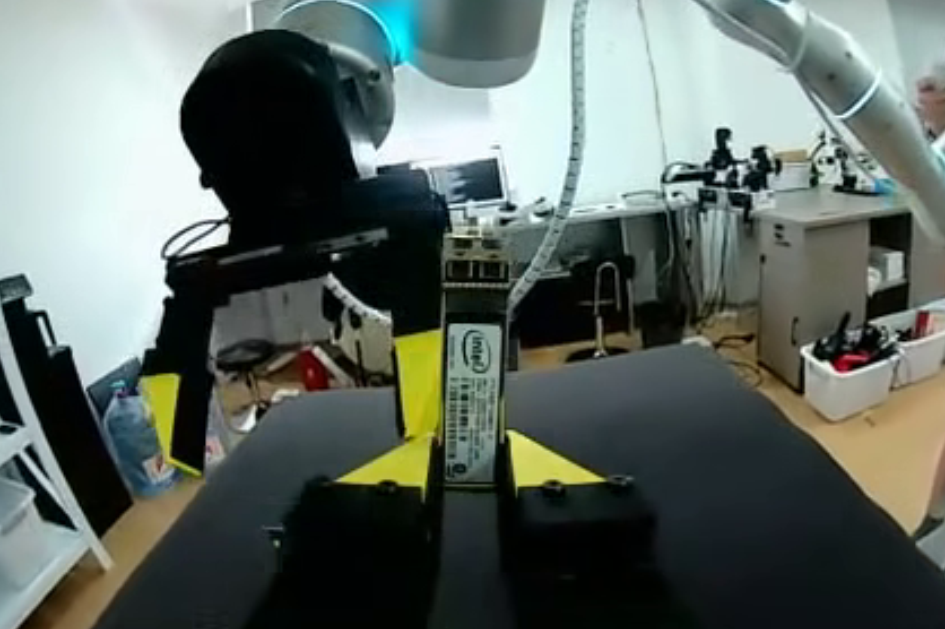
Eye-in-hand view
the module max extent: 6 cm
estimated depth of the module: 10 cm
